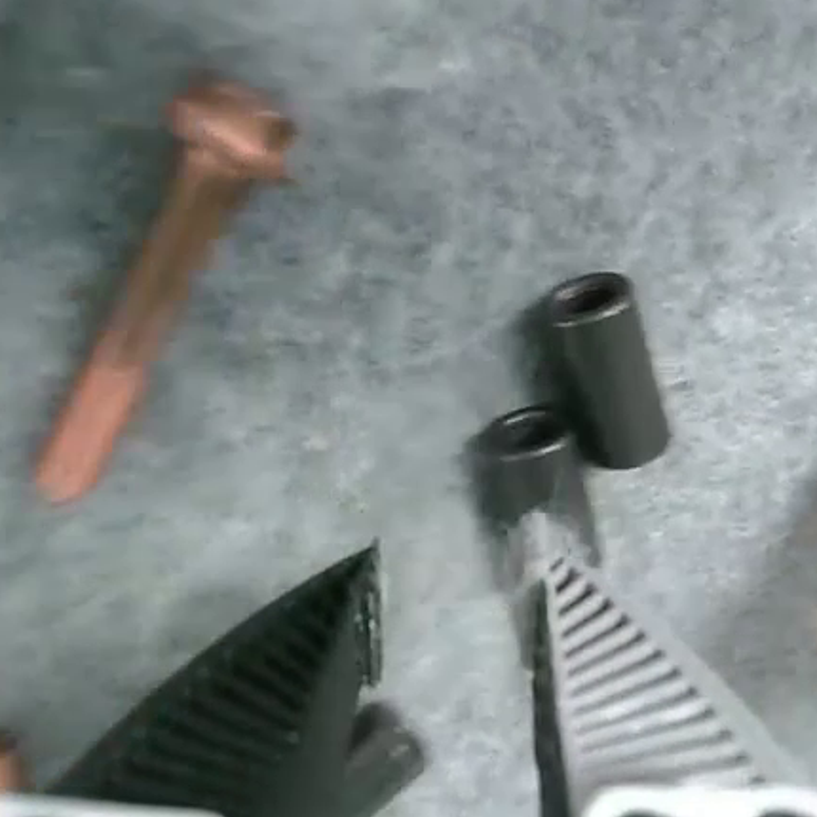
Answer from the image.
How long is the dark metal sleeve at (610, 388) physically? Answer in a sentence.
End to end, the dark metal sleeve at (610, 388) spans about 3.7 cm.
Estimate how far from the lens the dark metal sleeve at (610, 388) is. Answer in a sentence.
The z-distance from the camera to the dark metal sleeve at (610, 388) is 15.3 cm.
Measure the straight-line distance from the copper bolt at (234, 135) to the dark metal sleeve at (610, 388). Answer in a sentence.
Measured in 3D, the distance from the copper bolt at (234, 135) to the dark metal sleeve at (610, 388) is 7.6 cm.
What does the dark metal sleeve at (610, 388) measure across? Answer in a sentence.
The dark metal sleeve at (610, 388) is approximately 1.6 cm in width.
